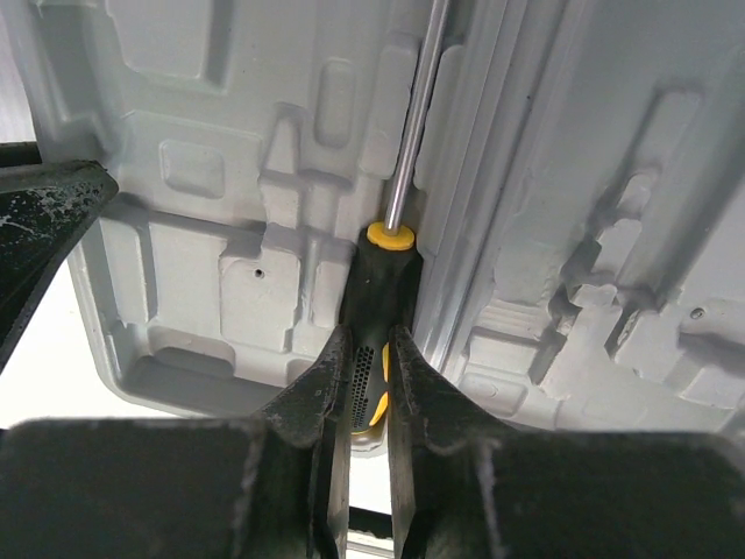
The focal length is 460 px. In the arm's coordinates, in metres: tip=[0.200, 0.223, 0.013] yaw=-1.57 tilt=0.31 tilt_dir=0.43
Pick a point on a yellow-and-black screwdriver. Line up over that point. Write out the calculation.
Yellow-and-black screwdriver: pixel (378, 302)
Where the gripper would land: (370, 330)
Gap right in the picture ~ 0.003 m
Gap up in the picture ~ 0.015 m
Picture right, in the arm's axes = (cos(yaw), sin(yaw)) = (cos(-1.57), sin(-1.57)) = (0.001, -1.000)
Picture up, in the arm's axes = (-sin(yaw), cos(yaw)) = (1.000, 0.001)
Move = gap right * picture right + gap up * picture up = 0.003 * (0.001, -1.000) + 0.015 * (1.000, 0.001) = (0.015, -0.003) m
Target = tip + move = (0.200, 0.223) + (0.015, -0.003) = (0.215, 0.220) m
Distance to move = sqrt(0.015**2 + (-0.003)**2) = 0.015 m
Lined up before the move (within 0.02 m)? 0.015 < 0.02, so yes
